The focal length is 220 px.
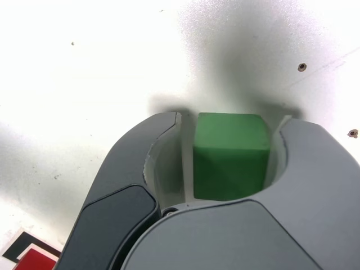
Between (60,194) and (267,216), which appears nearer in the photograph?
(267,216)

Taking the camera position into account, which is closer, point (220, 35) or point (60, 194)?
point (220, 35)

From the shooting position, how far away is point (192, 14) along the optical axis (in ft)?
0.39

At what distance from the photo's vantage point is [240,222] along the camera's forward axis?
0.06 m

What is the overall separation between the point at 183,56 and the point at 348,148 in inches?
4.85

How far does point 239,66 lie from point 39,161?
19.3 cm

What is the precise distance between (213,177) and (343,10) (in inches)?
4.13

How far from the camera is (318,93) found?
0.13 meters

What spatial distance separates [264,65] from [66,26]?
0.399ft

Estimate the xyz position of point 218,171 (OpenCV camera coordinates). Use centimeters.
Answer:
(2.2, 2.0, 11.8)

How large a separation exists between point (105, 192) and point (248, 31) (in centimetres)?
10.8

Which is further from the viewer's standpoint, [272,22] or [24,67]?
[24,67]

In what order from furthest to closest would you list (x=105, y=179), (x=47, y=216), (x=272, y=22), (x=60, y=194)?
(x=47, y=216) → (x=60, y=194) → (x=272, y=22) → (x=105, y=179)

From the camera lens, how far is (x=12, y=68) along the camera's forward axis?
156 mm

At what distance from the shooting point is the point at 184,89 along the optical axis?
5.61 inches

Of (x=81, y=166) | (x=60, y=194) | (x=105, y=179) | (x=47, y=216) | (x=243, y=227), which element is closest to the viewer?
(x=243, y=227)

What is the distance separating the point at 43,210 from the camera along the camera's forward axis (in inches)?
9.71

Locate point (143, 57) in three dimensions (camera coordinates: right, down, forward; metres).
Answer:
(-0.022, -0.048, 0.136)

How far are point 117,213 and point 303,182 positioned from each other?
0.186 ft

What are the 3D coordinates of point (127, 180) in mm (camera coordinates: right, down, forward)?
(-18, 16, 77)

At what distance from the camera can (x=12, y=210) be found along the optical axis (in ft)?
0.85

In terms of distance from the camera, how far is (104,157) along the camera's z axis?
0.613 feet

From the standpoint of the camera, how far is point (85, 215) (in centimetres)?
6.7
